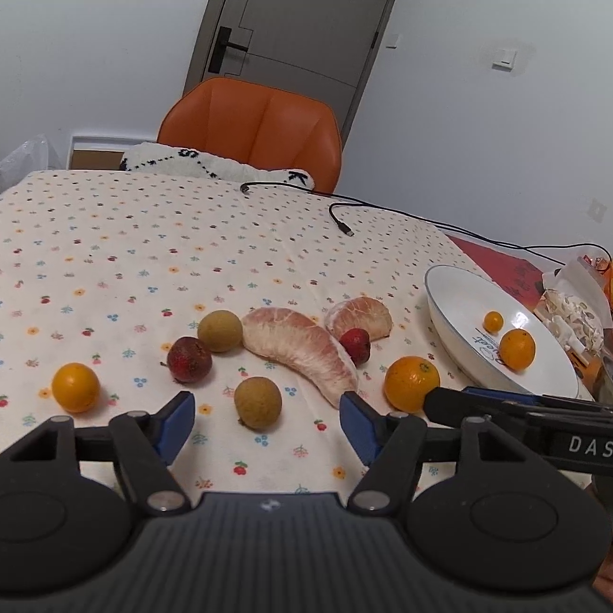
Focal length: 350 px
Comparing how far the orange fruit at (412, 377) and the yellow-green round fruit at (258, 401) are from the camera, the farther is the orange fruit.
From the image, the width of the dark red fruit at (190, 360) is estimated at 2.5 centimeters.
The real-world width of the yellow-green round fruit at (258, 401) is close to 2.4 centimeters.
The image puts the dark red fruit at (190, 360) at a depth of 18.5 centimeters.
